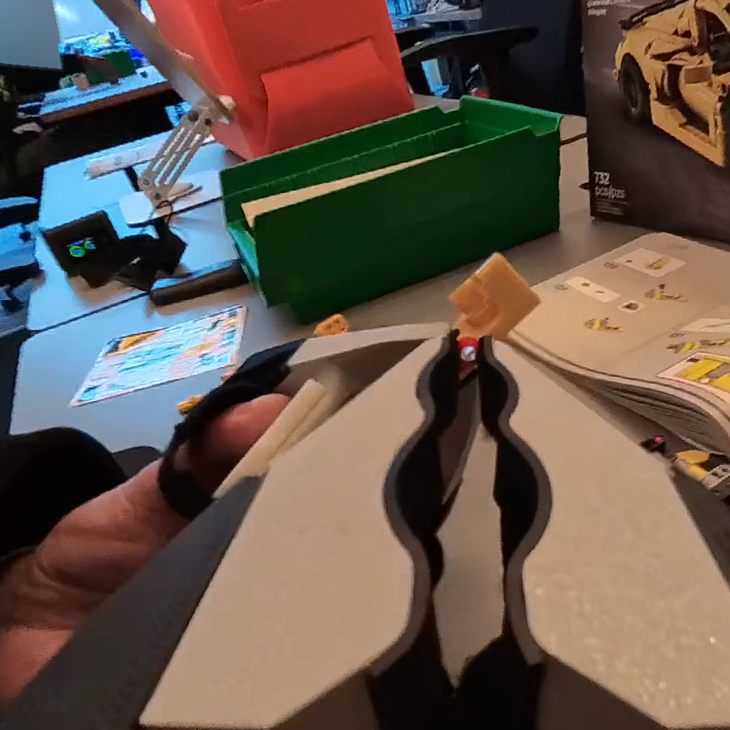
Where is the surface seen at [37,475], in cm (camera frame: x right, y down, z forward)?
(-11.9, 4.5, 27.6)

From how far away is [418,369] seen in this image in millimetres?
121

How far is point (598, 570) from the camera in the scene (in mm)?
75

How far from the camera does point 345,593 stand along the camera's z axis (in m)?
0.077

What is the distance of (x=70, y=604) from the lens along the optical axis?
23.3cm

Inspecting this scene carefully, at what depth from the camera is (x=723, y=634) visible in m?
0.065

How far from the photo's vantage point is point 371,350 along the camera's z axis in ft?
0.565

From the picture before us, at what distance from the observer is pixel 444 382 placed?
0.400ft

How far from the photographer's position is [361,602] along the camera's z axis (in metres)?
0.076

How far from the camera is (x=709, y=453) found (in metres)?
0.312
